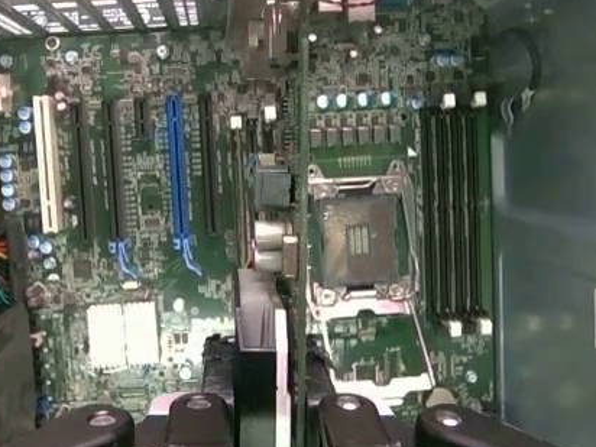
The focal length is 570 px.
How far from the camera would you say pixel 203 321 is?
0.38 m

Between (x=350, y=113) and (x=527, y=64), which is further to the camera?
(x=350, y=113)

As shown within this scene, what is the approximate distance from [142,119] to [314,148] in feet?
0.37

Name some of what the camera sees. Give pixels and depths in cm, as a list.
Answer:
- CPU socket (359,236): 38.3 cm
- motherboard (136,265): 36.5 cm
- gpu (264,336): 12.7 cm

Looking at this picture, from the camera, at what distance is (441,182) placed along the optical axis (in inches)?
15.16

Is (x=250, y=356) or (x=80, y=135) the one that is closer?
(x=250, y=356)

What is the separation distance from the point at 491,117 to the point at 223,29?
0.600ft

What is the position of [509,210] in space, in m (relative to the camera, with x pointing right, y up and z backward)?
(0.132, 0.009, -0.374)

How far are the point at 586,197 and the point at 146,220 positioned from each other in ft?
0.81

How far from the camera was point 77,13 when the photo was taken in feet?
0.96

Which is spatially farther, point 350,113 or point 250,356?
point 350,113

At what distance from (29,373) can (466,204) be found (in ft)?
0.98

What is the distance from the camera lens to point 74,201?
13.81 inches

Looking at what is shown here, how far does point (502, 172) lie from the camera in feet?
1.25

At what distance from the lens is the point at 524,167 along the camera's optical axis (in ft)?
1.16

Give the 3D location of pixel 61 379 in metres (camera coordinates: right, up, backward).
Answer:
(-0.156, -0.103, -0.368)

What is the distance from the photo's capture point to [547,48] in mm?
314

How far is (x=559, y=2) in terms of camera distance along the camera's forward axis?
11.47 inches
